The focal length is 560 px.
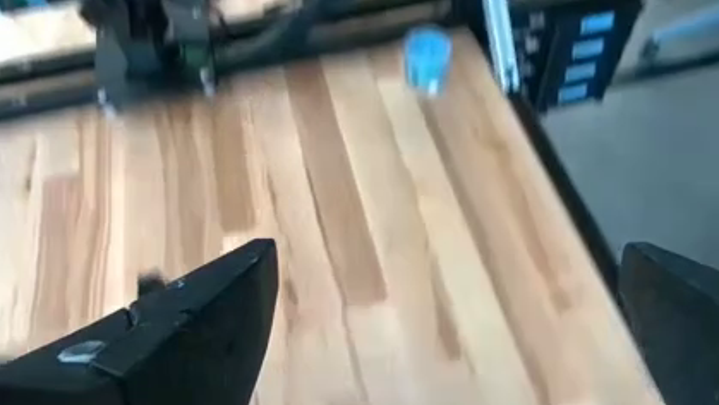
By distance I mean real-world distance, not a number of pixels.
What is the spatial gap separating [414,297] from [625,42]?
488mm

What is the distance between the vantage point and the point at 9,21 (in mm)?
699

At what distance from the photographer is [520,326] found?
456 mm

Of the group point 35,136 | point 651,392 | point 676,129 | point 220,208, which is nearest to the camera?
point 651,392

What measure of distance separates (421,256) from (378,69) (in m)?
0.240

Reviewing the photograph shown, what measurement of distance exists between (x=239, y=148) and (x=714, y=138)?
61.86 inches

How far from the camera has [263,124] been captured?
0.591m

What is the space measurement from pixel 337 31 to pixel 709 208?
51.41 inches

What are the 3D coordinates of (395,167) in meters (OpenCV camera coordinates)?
(0.037, -0.035, 0.551)

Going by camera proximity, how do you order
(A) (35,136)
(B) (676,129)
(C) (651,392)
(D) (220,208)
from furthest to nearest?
1. (B) (676,129)
2. (A) (35,136)
3. (D) (220,208)
4. (C) (651,392)

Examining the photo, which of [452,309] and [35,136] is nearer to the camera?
[452,309]

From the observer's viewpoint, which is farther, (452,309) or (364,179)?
(364,179)

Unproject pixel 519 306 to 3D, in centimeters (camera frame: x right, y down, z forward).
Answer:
(13.6, 8.8, 46.5)

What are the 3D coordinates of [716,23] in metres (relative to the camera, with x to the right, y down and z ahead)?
(1.187, -0.595, 1.727)

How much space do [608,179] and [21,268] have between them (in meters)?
1.444

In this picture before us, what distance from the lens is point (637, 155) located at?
1576mm

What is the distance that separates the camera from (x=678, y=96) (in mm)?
1686

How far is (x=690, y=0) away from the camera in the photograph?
1900 mm

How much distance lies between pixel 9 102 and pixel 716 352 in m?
0.692

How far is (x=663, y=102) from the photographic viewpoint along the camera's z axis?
1681 mm

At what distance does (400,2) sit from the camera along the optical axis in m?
0.661

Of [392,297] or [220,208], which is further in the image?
[220,208]

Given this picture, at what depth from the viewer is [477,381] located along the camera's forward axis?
0.435 metres
